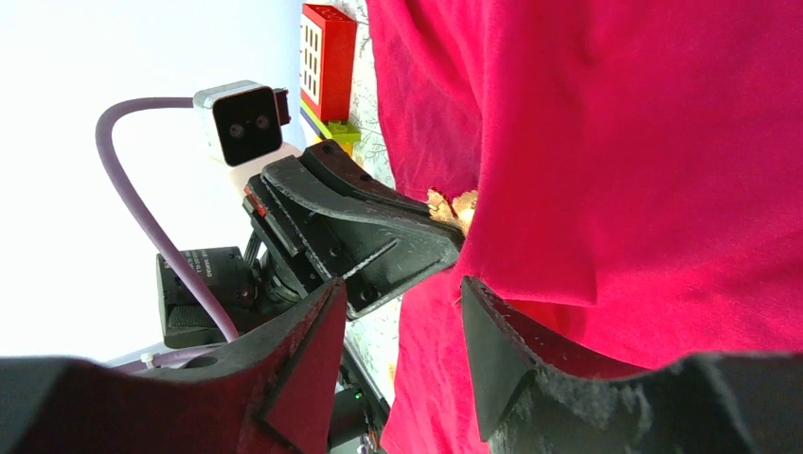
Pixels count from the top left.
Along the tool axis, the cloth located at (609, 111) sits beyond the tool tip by 7.5 cm.
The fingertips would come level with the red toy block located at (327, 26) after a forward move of 29.6 cm.
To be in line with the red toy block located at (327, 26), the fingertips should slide 7.0 cm left.
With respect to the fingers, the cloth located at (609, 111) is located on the right.
